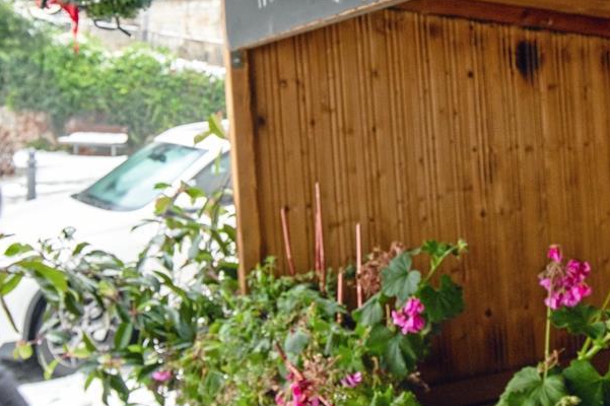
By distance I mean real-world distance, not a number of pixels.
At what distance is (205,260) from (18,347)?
64 centimetres

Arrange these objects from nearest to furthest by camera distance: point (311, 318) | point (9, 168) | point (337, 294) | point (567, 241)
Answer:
point (311, 318)
point (337, 294)
point (567, 241)
point (9, 168)

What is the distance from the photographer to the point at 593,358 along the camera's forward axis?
2.81 m

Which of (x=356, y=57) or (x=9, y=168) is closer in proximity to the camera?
(x=356, y=57)

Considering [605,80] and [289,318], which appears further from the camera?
[605,80]

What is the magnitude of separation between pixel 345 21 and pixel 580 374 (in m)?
1.31

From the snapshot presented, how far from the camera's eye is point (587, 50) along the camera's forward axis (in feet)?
8.50

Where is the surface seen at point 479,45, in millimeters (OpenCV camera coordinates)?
(570, -518, 2475)

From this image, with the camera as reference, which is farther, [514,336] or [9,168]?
[9,168]

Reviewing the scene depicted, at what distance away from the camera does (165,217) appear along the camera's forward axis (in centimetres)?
263

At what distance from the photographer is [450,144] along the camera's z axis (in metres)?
2.49

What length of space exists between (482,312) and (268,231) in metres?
0.78

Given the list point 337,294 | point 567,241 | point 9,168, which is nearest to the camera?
point 337,294

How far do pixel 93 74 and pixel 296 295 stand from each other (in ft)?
52.6

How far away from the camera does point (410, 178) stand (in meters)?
2.45

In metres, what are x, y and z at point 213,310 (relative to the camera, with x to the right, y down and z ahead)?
(-0.29, 0.34, 2.44)

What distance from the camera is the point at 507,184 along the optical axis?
2.56m

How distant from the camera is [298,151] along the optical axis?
7.74 ft

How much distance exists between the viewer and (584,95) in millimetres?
2618

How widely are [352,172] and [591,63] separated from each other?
3.05ft

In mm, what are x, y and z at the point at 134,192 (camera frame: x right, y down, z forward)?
(-1092, -70, 4807)

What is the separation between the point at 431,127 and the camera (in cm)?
247

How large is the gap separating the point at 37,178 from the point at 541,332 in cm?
1195
